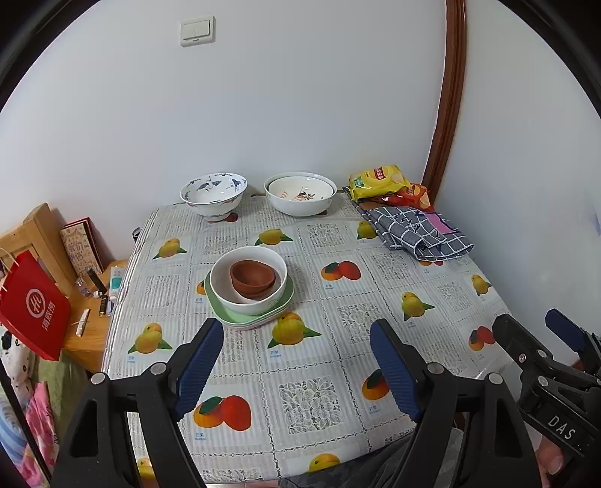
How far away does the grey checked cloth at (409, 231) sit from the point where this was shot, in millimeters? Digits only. 475
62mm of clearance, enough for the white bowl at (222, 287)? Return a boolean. False
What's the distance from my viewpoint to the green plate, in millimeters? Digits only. 333
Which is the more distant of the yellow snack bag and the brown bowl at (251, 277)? yellow snack bag
